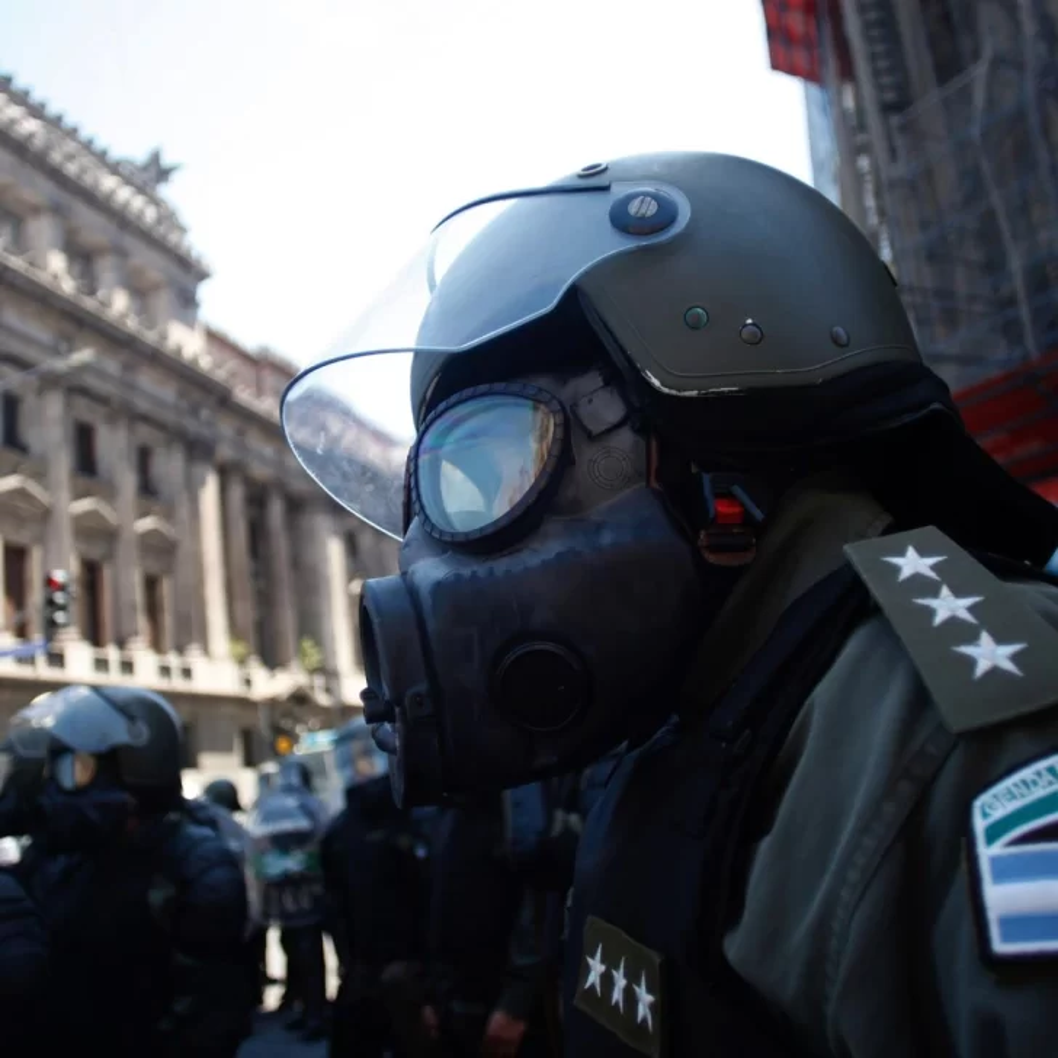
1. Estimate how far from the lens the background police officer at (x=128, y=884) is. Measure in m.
approximately 3.00 meters
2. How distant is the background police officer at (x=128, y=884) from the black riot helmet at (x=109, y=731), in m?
approximately 0.29 meters
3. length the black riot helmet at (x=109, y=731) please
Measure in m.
approximately 0.31 meters
